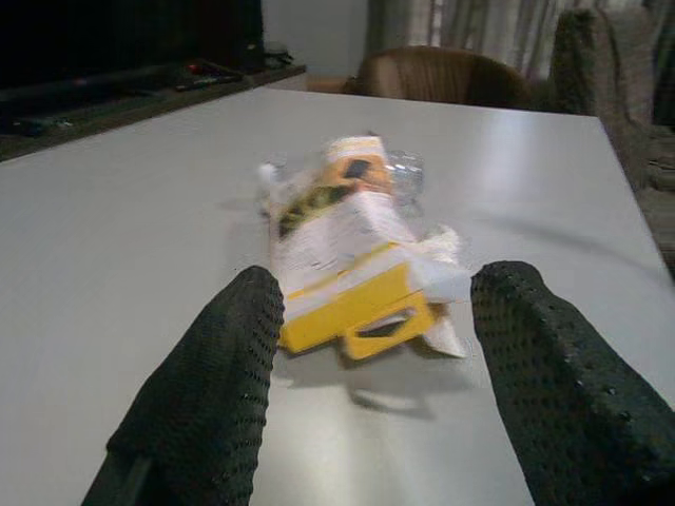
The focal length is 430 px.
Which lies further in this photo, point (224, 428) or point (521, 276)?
point (521, 276)

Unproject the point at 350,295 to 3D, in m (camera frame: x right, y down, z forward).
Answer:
(0.004, 0.023, 0.226)

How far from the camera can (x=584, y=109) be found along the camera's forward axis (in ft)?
3.147

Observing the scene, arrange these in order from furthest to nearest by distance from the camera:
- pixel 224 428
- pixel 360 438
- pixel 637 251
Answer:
pixel 637 251, pixel 360 438, pixel 224 428

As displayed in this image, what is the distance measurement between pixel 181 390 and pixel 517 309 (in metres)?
0.060

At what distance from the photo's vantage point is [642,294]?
0.293 meters

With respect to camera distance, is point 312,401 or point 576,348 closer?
point 576,348

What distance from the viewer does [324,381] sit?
22.4cm

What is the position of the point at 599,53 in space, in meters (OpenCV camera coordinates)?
(0.558, -0.430, 0.934)

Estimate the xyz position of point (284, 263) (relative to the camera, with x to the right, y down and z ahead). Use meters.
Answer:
(-0.037, 0.008, 0.273)

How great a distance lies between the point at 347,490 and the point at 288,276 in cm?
12.3

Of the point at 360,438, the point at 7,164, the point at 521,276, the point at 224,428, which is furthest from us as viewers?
the point at 7,164

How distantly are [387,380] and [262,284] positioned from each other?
151 millimetres

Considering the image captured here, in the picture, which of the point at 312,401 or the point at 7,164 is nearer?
the point at 312,401

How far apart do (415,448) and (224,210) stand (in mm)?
282

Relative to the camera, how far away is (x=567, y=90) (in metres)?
1.007

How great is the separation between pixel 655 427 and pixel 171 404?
6.5 centimetres

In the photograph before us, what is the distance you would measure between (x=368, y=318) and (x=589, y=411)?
0.533ft

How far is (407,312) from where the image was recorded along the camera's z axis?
22.2cm

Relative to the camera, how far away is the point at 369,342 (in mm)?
217

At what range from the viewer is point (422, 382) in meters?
0.225

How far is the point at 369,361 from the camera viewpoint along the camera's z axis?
238 mm

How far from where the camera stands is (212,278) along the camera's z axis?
1.012 feet
